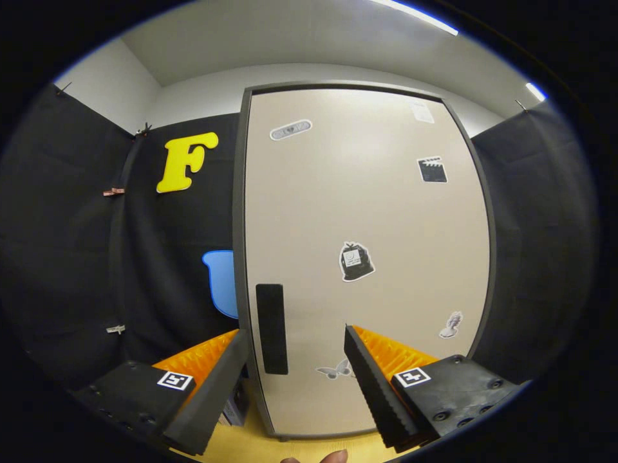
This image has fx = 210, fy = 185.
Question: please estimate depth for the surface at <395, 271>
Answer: 9 inches

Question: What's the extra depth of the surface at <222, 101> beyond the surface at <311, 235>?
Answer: 21 inches

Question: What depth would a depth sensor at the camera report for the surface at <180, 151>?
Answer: 26 inches

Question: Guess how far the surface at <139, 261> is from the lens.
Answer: 22 inches

